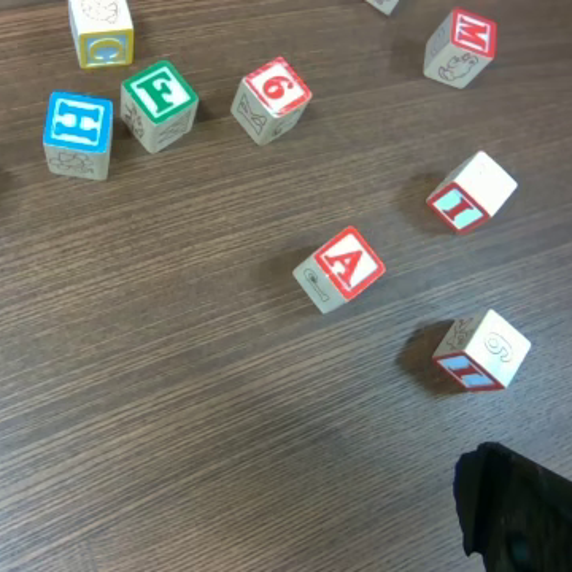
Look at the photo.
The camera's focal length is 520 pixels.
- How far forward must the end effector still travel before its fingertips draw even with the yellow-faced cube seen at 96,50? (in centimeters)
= 23.2
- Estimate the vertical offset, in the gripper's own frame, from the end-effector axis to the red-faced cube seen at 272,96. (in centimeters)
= up by 4.3
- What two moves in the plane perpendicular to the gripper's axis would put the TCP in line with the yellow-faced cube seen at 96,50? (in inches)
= left by 2.7, up by 2.6
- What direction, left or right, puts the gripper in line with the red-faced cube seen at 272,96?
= right
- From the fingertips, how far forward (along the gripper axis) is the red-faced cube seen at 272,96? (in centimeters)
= 21.8
